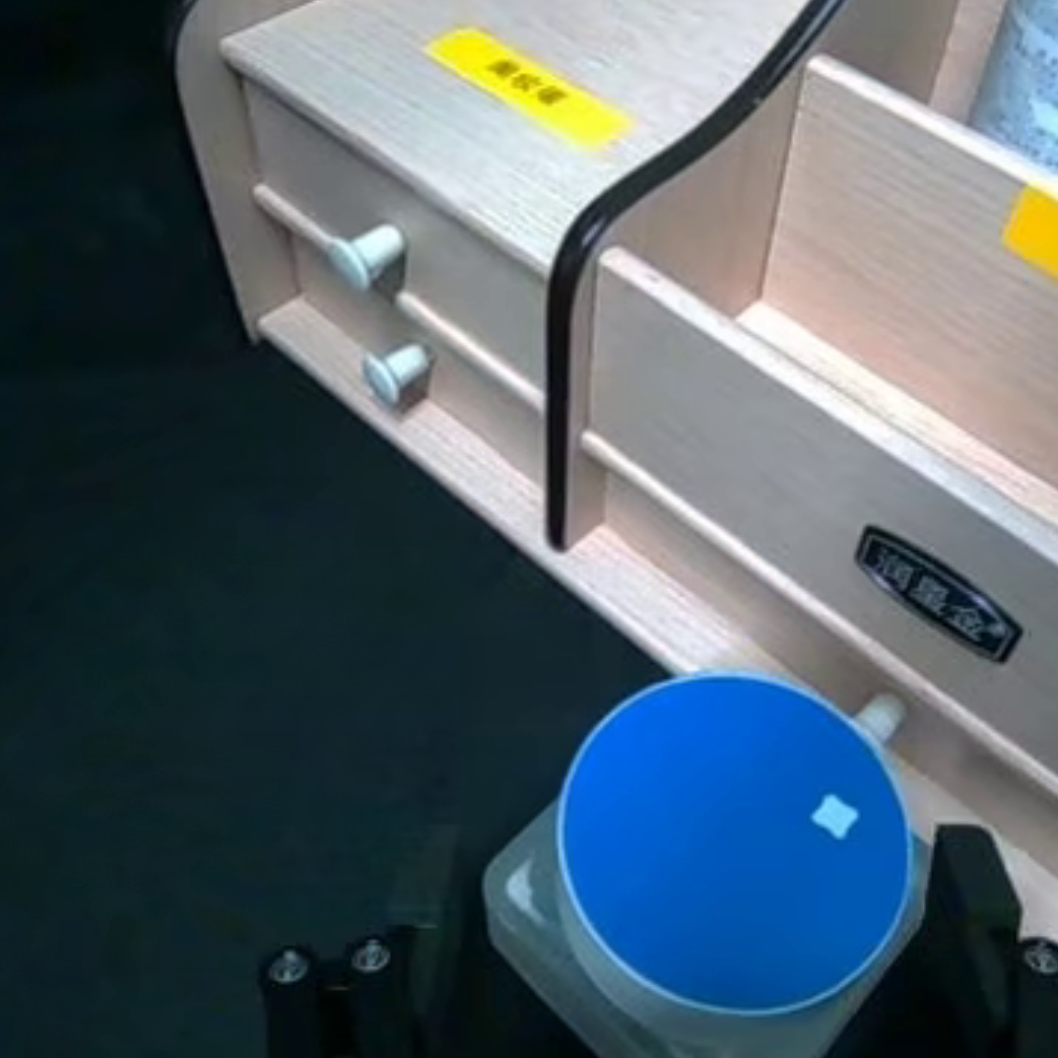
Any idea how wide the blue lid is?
2.1 inches
